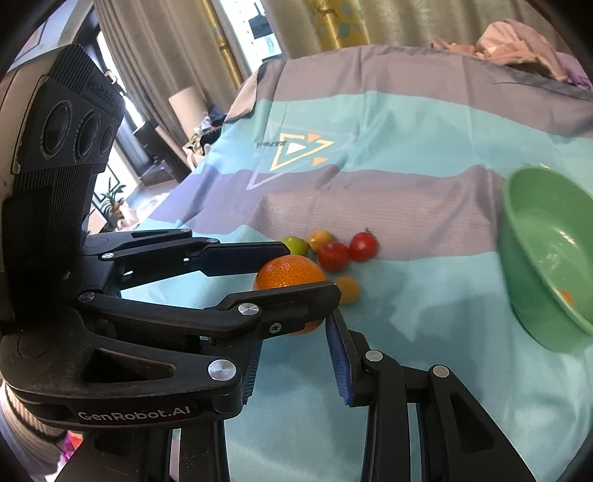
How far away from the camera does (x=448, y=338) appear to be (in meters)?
0.136

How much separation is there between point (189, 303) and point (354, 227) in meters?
0.198

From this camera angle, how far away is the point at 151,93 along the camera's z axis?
0.971 metres

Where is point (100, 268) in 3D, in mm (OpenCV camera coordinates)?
(-87, 7, 75)

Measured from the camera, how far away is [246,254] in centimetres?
12.8

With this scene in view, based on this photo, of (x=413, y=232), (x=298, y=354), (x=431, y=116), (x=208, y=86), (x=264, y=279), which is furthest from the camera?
(x=208, y=86)

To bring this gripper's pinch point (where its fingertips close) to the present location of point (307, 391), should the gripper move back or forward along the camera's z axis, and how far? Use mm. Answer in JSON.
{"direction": "forward", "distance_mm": 23}

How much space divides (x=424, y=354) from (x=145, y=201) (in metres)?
2.193

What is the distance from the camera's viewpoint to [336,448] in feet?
0.360

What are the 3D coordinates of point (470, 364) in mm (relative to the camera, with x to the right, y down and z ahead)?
(124, 78, 112)

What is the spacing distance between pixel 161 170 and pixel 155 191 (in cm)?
19.9

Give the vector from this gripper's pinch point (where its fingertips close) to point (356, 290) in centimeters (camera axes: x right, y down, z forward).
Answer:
(5.2, -0.5, 6.2)

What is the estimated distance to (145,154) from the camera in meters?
1.850

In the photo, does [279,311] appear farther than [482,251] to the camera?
No

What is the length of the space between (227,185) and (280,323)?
0.386m

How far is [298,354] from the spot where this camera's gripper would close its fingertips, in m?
0.068

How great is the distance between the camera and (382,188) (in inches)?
9.90

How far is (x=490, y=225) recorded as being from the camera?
0.163 metres

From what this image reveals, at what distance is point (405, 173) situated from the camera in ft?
0.925

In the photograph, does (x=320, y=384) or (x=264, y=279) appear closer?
(x=264, y=279)

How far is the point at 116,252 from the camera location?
88mm

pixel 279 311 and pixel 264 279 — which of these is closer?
pixel 279 311

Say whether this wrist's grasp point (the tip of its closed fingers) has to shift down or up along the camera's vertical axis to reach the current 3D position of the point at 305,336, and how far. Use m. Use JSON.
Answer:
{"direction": "down", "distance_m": 0.035}

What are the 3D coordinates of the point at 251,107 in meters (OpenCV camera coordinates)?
(-0.120, -0.396, 0.517)

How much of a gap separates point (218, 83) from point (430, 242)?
1.254 m

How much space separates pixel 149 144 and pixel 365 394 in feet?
4.783

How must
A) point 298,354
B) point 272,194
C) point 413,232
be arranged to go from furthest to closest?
point 272,194 → point 413,232 → point 298,354
